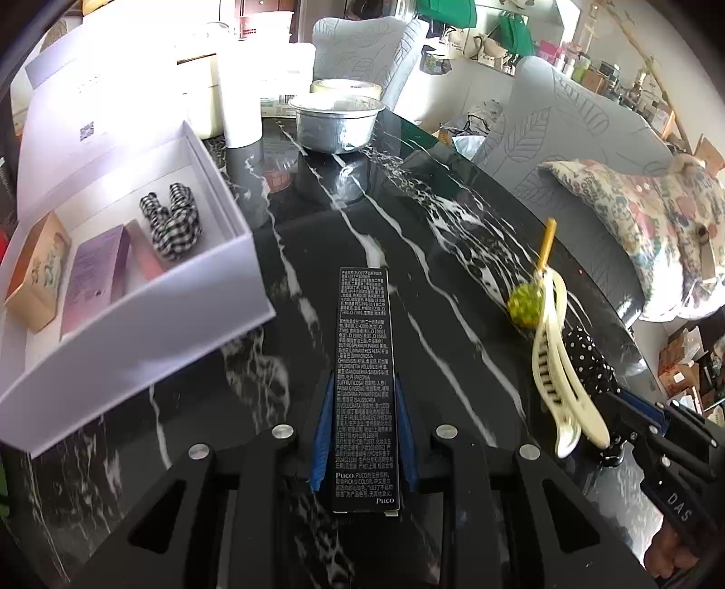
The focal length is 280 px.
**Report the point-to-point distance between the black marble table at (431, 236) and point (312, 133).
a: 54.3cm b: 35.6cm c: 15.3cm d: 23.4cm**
c

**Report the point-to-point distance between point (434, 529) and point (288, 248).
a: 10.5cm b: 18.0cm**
b

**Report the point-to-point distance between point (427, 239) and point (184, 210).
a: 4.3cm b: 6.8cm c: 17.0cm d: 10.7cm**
c

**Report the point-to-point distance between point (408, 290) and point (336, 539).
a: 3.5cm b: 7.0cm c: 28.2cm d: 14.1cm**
d

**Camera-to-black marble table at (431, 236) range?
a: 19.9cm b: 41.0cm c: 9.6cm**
a

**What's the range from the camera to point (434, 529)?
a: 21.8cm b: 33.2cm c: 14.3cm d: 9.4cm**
d

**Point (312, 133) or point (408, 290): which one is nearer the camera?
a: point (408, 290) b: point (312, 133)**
a

